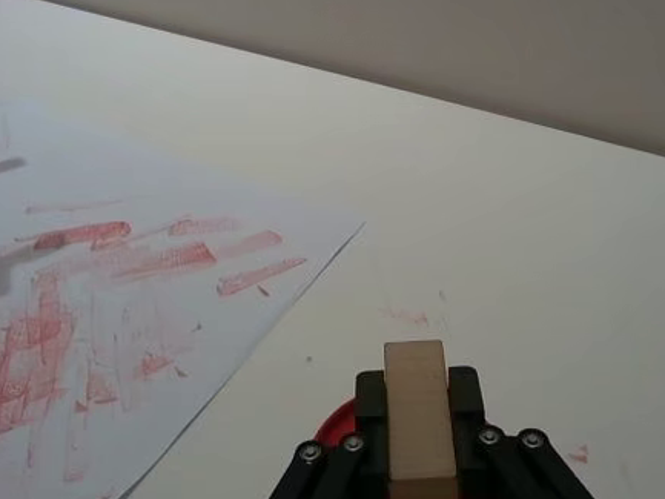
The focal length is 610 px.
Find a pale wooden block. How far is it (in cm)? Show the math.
Location: (418, 430)
Edges: (387, 428), (452, 425)
Apparent span = sqrt((452 - 387)**2 + (428 - 425)**2) = 65 px
True span ~ 1.6 cm
Distance from the camera = focal length * true span / apparent span = 610 * 1.6 / 65 = 15.0 cm
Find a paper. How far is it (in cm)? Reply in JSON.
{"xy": [51, 326], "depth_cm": 24.7}
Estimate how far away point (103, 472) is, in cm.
19.9
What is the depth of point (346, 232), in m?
0.30
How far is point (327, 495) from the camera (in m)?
0.13
